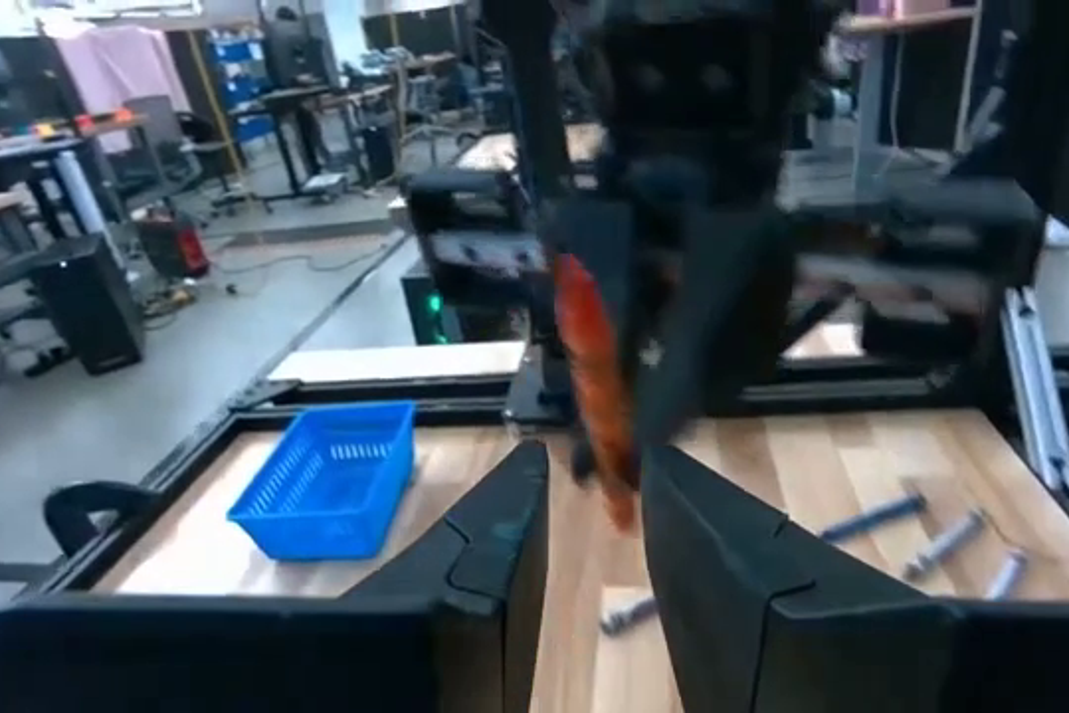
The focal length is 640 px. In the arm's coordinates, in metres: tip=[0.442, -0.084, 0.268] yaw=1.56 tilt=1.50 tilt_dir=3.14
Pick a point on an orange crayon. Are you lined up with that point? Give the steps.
Orange crayon: pixel (590, 389)
Going straight down, the gripper lands: below the picture
Gap right in the picture ≈ 0.001 m
Gap up in the picture ≈ 0.028 m
Picture right, in the arm's axes = (cos(yaw), sin(yaw)) = (cos(1.56), sin(1.56)) = (0.011, 1.000)
Picture up, in the arm's axes = (-sin(yaw), cos(yaw)) = (-1.000, 0.011)
Move = gap right · picture right + gap up · picture up = 0.001 · (0.011, 1.000) + 0.028 · (-1.000, 0.011) = (-0.028, 0.001) m
New position = tip + move = (0.442, -0.084) + (-0.028, 0.001) = (0.414, -0.083) m
Length of the move = √((-0.028)² + 0.001²) = 0.028 m
Lined up (within 0.02 m)? 0.028 ≥ 0.02, so no
